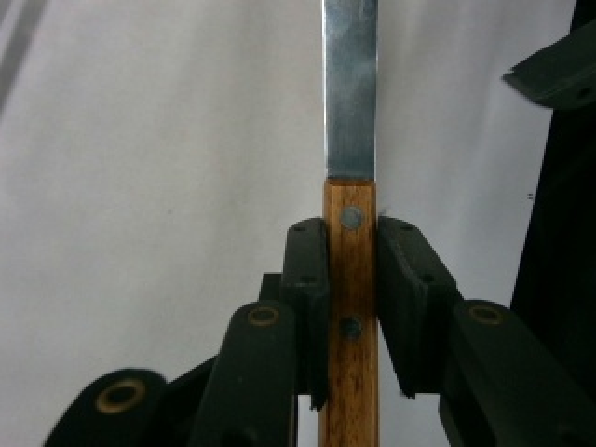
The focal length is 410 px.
Which is nearer to the camera, would you say: the point at (554, 189) or the point at (408, 202)? Use a full sentence.
=> Out of the point at (554, 189) and the point at (408, 202), closest to the camera is the point at (408, 202).
How far back from the lens is the point at (10, 408)? Use a full sentence.
=> The z-distance from the camera to the point at (10, 408) is 15.0 centimetres.
What's the camera's distance to the point at (526, 30)? Use a full sentence.
=> The scene depth at the point at (526, 30) is 17.7 centimetres.
I'd like the distance from the camera to the point at (82, 351). Use a full sentence.
=> The camera sees the point at (82, 351) at a depth of 15.4 centimetres.
Where along the depth axis is the point at (365, 58), counting from the camera? Use a full sentence.
=> The picture puts the point at (365, 58) at a depth of 8.8 centimetres.
What distance is the point at (6, 339) from the camera at? Use a full sentence.
=> Judging by eye, the point at (6, 339) is 15.3 centimetres from the camera.
Between the point at (554, 189) and the point at (82, 351), how far is it? Use a full sentence.
=> The point at (82, 351) and the point at (554, 189) are 23.9 centimetres apart.
What is the direct line distance between the point at (365, 58) and the point at (6, 339)? Use a full sentence.
=> The point at (365, 58) and the point at (6, 339) sit about 16.0 centimetres from each other.
